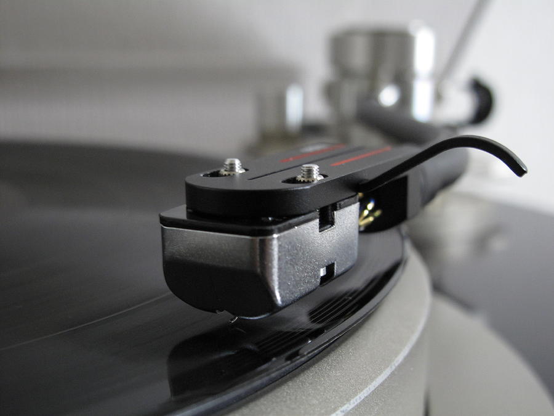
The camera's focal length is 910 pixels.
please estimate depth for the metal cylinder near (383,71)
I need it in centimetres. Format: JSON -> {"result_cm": 35.7}
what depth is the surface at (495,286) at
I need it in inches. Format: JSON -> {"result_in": 10.8}
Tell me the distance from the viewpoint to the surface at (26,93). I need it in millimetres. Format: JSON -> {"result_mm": 396}
